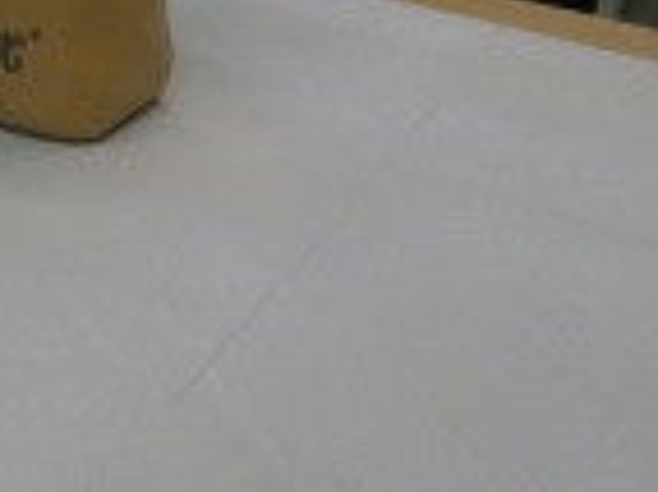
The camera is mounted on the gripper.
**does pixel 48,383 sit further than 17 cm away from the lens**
yes

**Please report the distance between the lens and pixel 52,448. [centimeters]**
21 cm

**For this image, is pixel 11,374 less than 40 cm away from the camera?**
yes

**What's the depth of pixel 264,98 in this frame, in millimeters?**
362 mm

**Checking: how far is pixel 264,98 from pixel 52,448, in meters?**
0.18 m

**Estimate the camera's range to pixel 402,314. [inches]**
10 in

